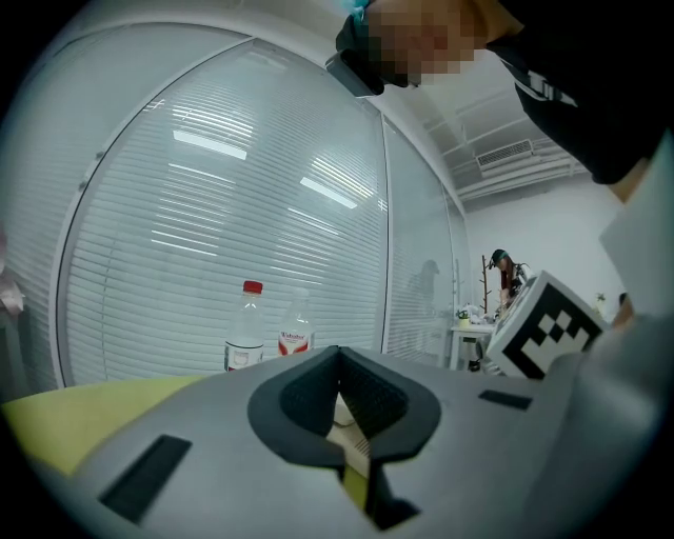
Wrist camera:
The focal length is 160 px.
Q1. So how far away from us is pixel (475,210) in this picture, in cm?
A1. It's 207.6 cm away.

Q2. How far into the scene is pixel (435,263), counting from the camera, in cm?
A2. Looks like 109.4 cm.

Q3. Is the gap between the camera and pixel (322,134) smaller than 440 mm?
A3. No

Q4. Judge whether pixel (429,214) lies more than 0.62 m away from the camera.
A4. Yes

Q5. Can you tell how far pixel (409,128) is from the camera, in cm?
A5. Close to 123.4 cm.

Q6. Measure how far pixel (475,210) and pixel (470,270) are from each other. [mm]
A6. Close to 1059 mm.

